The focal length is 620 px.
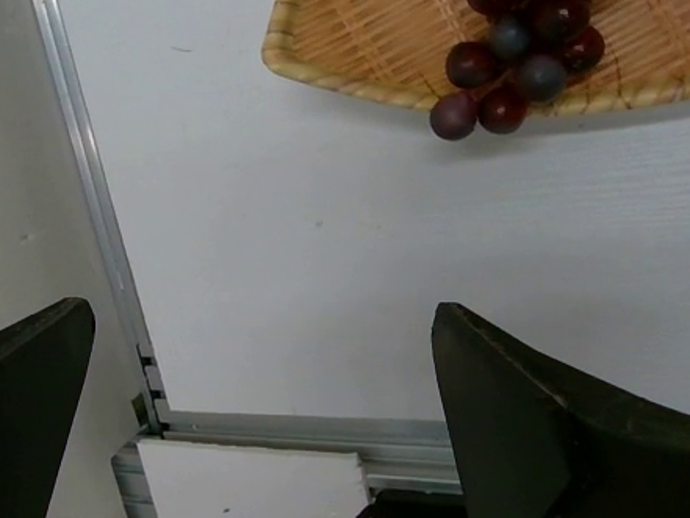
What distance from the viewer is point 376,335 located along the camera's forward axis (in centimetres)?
38.7

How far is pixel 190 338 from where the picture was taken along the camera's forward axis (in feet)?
1.437

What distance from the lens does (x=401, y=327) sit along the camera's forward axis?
1.245 feet

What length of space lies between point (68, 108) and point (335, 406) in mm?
282

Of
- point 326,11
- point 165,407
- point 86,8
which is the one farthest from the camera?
point 165,407

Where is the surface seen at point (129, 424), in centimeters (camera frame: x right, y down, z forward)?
(-18.6, 14.3, 51.4)

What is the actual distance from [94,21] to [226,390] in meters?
0.269

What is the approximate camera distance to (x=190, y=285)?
16.66 inches

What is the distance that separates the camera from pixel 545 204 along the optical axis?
1.082 feet

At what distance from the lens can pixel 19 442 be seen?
4.18 inches

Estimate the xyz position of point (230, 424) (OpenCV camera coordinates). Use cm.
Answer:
(-8.5, 12.3, 45.3)

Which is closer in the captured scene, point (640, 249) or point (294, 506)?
point (640, 249)

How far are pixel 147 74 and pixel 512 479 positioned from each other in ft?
1.164

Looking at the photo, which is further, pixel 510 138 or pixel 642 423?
pixel 510 138

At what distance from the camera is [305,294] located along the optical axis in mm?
395

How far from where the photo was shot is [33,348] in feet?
0.367

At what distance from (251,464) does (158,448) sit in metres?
0.083

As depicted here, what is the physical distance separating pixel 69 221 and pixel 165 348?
0.130 meters

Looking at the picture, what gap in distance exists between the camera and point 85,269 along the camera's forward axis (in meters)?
0.481

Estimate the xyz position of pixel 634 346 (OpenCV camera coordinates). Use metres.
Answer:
(0.151, 0.046, 0.339)

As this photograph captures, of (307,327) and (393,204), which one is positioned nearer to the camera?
(393,204)

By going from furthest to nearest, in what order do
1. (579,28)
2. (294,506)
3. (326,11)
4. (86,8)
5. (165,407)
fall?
(165,407) → (294,506) → (86,8) → (326,11) → (579,28)

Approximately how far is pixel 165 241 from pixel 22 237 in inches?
4.31
